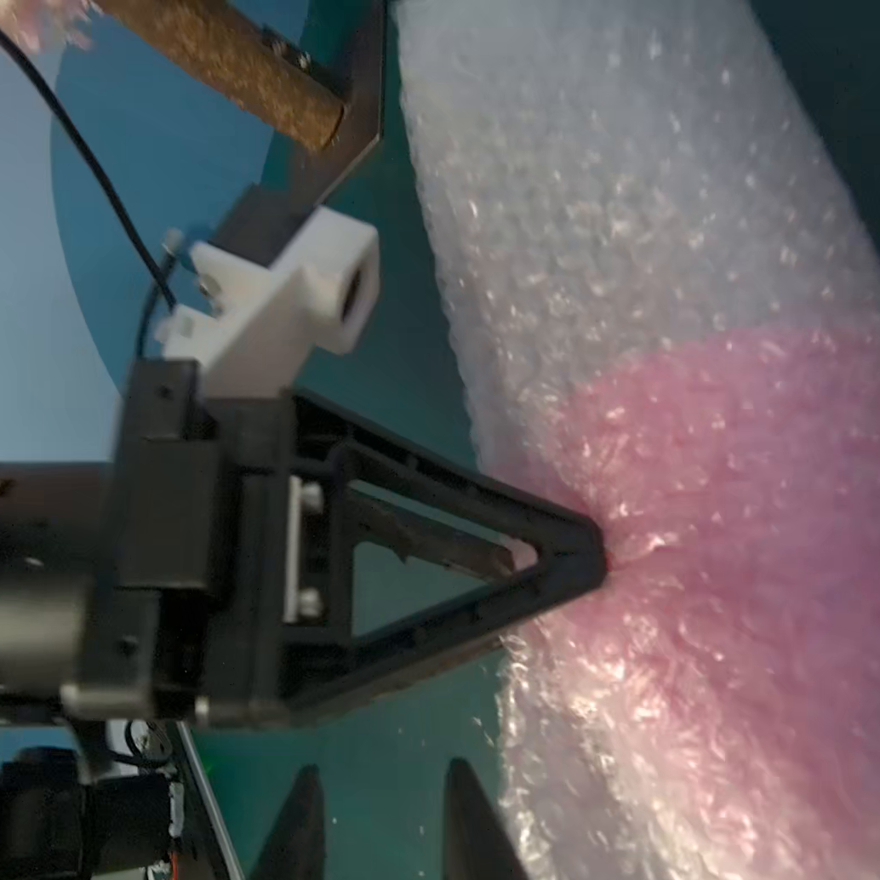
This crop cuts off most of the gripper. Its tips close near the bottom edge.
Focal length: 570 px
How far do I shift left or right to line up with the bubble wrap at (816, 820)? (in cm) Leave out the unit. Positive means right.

7.5

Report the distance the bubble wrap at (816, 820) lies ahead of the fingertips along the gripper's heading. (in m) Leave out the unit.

0.005

